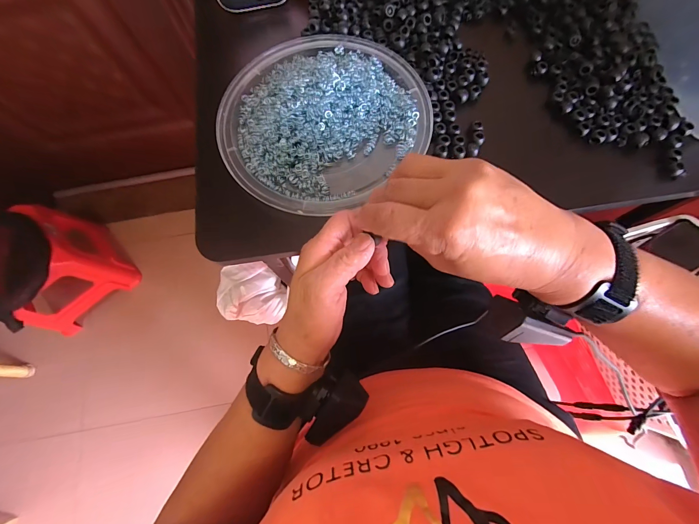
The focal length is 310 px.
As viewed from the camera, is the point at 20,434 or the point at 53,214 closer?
the point at 53,214

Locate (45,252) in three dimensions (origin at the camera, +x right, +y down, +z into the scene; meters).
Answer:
(-0.810, -0.025, 0.832)

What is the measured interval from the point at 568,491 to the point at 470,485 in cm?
5.3

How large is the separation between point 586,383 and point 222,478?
59.0 centimetres

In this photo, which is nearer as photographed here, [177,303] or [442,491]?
[442,491]

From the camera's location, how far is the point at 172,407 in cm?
121.5

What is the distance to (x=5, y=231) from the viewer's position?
822mm

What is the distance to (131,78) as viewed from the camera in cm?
84.7

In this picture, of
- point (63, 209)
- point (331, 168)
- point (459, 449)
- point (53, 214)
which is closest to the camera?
point (459, 449)

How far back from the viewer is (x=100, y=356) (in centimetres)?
112.3

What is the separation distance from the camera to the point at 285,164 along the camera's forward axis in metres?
0.34

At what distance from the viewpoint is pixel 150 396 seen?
1.18 meters

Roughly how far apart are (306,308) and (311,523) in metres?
0.13

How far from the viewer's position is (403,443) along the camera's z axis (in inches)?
8.81

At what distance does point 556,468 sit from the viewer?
0.19 m

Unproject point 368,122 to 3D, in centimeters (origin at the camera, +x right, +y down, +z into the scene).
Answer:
(2.2, -16.0, 35.8)

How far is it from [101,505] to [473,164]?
1573 mm

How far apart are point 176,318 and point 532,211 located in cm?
132.4

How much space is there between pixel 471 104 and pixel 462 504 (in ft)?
1.30

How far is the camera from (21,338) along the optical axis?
109.5 cm

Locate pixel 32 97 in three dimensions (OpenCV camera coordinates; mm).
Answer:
(-888, -461, 874)

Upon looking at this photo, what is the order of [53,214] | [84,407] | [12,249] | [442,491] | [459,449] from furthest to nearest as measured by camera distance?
[84,407]
[53,214]
[12,249]
[459,449]
[442,491]

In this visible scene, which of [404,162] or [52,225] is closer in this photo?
[404,162]
